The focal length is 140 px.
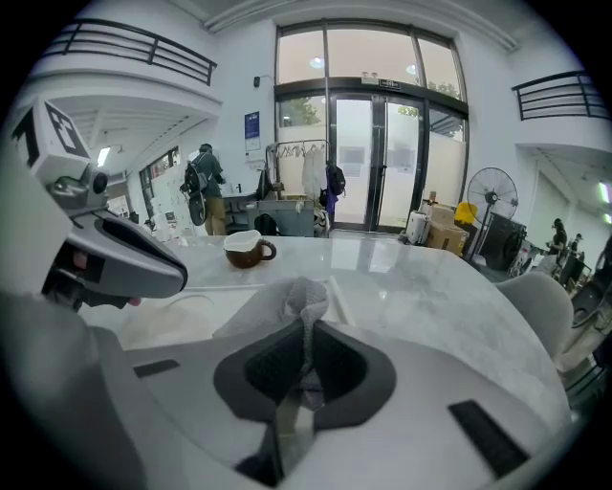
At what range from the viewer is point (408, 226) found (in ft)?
6.537

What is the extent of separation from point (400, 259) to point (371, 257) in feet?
0.272

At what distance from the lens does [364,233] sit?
2.558 metres

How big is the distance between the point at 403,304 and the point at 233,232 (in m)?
2.743

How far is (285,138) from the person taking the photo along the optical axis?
7.000 feet

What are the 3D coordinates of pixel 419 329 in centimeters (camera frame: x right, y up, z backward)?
(17.0, -12.4, -17.3)

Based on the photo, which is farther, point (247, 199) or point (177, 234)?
point (177, 234)

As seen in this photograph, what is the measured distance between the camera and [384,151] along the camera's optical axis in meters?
1.920

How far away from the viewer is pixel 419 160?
182.1 cm

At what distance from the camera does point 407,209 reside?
87.52 inches

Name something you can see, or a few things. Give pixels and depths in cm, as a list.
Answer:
- box (182, 321): 18.6 cm

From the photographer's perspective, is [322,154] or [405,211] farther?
[405,211]

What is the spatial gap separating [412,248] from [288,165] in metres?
2.384

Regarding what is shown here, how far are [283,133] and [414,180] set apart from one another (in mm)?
2390

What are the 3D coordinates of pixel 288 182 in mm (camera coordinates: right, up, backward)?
(-364, 1168, -2368)

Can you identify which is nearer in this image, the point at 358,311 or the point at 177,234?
the point at 358,311

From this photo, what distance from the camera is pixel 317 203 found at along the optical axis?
86.76 inches

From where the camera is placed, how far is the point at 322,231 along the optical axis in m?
2.292
